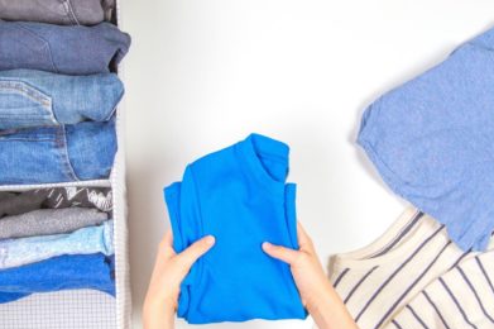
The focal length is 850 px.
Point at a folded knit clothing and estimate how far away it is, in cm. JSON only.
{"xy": [239, 233], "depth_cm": 124.8}
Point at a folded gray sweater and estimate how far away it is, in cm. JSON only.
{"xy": [33, 224], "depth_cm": 126.8}
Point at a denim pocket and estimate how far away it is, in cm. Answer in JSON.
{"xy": [13, 157], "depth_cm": 120.4}
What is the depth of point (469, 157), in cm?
136.9
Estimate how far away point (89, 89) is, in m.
1.18
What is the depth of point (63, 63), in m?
1.19
